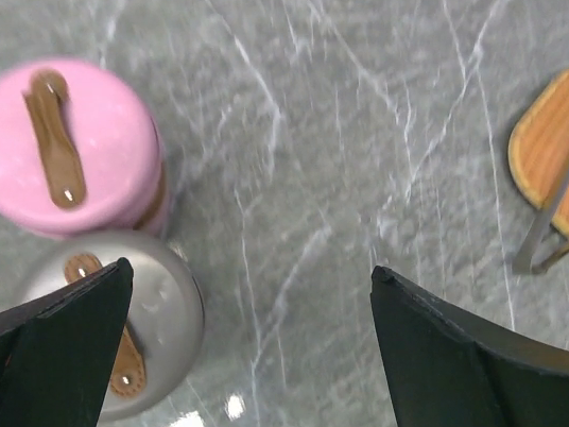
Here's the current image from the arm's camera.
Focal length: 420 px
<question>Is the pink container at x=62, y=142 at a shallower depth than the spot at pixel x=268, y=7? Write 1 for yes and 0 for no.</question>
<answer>1</answer>
